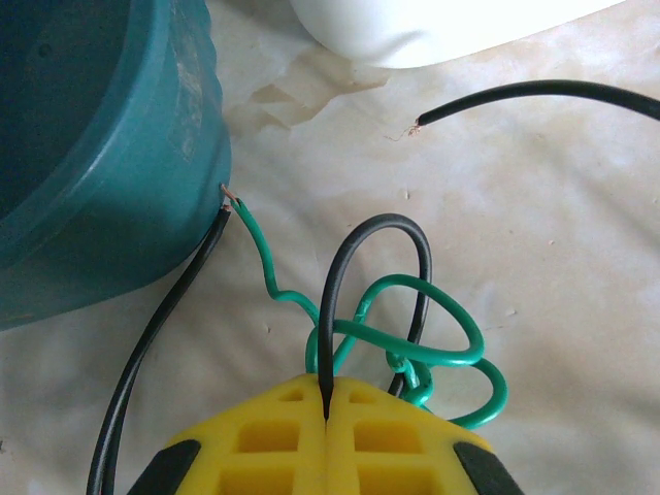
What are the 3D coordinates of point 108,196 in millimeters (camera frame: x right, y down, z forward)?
(-39, -10, 73)

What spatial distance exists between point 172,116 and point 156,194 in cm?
1.7

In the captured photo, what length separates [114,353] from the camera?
0.417ft

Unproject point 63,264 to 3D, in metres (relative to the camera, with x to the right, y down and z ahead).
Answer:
(-0.053, 0.003, 0.081)

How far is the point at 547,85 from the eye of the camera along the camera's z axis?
0.11m

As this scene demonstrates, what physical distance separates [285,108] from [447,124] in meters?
0.05

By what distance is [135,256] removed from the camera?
0.10 meters

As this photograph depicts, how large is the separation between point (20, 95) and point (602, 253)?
0.694 ft

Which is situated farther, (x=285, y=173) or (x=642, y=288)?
(x=285, y=173)

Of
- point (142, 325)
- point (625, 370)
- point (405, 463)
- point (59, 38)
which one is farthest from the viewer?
point (59, 38)

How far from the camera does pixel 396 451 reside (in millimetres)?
73

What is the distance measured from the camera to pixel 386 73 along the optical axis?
134 mm

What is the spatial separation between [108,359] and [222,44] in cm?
11.7

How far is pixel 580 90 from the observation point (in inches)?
4.43

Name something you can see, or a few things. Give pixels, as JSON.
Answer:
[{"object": "green cable", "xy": [476, 342]}]

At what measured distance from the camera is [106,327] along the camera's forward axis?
130 mm

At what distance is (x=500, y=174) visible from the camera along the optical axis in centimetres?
11.8

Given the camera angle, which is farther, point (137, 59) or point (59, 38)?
point (59, 38)
